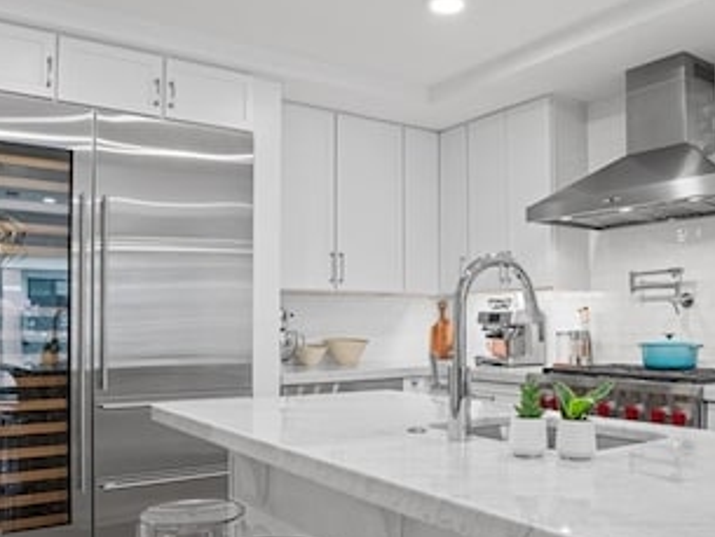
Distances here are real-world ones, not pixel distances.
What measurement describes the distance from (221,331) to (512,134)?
2135 mm

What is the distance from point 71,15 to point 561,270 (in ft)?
9.14

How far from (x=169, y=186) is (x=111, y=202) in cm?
29

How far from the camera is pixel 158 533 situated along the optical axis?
227cm

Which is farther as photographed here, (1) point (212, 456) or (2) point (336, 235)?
(2) point (336, 235)

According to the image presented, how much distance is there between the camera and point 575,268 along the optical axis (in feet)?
14.1

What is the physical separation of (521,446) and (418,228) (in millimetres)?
3511

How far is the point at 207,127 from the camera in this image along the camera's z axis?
150 inches

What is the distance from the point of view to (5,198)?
3.28m

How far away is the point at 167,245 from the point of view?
360 centimetres

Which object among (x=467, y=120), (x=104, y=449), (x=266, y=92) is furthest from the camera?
(x=467, y=120)

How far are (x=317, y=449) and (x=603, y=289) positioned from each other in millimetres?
3104

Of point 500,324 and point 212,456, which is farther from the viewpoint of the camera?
point 500,324

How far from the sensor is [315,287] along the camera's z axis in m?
4.51

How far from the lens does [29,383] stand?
3.26 m

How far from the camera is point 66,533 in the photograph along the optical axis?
3281 mm

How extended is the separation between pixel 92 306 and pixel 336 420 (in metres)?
1.71

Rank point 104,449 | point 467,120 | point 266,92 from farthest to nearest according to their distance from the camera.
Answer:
1. point 467,120
2. point 266,92
3. point 104,449

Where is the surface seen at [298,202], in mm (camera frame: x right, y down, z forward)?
(-340, -382, 4518)

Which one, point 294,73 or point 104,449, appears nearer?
point 104,449

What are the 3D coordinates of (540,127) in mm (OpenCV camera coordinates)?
(1070, -811, 4349)

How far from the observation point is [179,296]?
3608 millimetres

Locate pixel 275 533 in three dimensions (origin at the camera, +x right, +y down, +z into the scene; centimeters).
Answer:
(-25, 83, 230)
